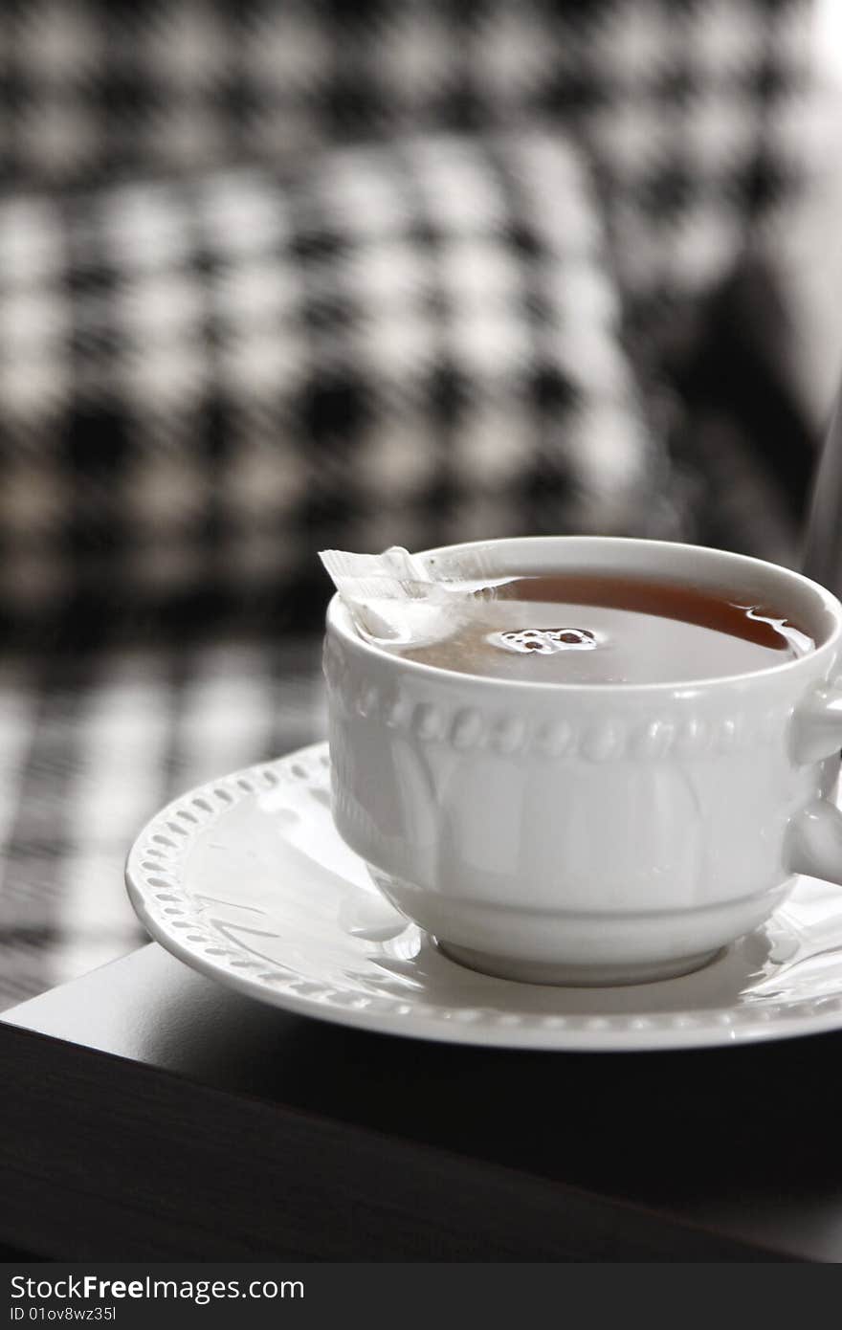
Looking through the camera, the brown tea liquid is about forty-three centimetres away.
From where the picture was taken, the surface at x=501, y=635 is about forty-three centimetres away.
The cup foot base is at a depth of forty-one centimetres.
Relative to the camera, the surface at x=642, y=664 sits at a depth of forty-two centimetres.
